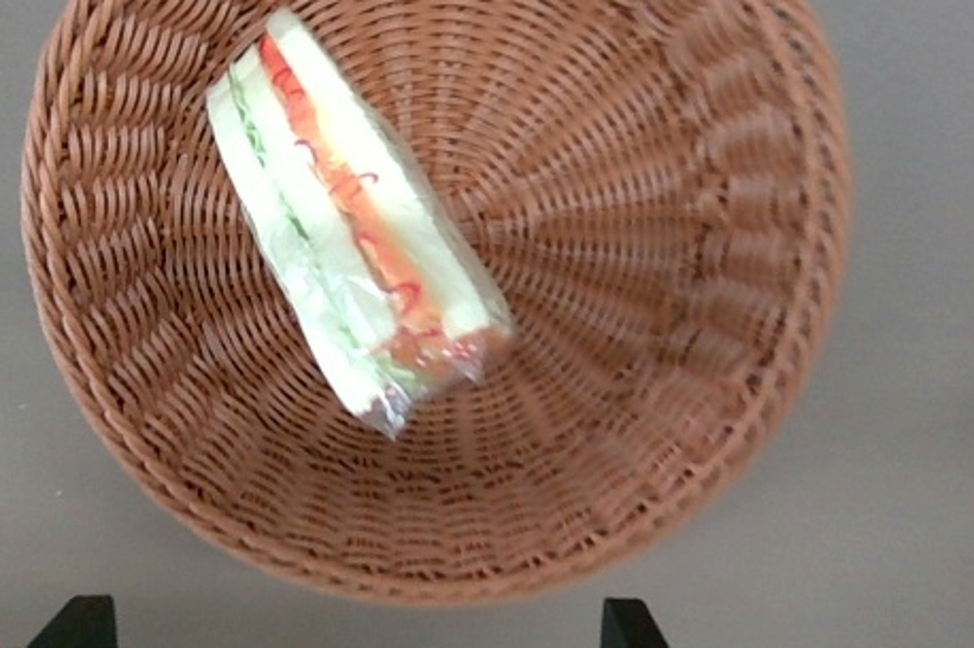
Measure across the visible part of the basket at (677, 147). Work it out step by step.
True span ≈ 29.0 cm
Edge pixels: (22, 214), (847, 214)
Span in the image = 847 - 22 = 825 px
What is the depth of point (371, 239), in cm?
24.1
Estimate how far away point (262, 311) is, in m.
0.339
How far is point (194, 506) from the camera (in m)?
0.320
